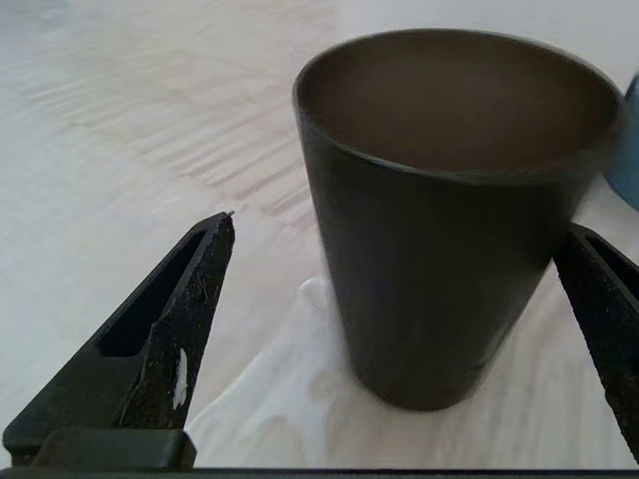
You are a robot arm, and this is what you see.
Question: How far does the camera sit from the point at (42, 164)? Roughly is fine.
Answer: Roughly 34cm

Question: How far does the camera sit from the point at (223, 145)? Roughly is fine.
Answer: Roughly 34cm

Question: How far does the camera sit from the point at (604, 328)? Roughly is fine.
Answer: Roughly 10cm

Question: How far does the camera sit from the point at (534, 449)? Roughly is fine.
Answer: Roughly 17cm

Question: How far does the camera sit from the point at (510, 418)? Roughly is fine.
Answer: Roughly 18cm

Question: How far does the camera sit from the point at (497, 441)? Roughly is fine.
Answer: Roughly 17cm

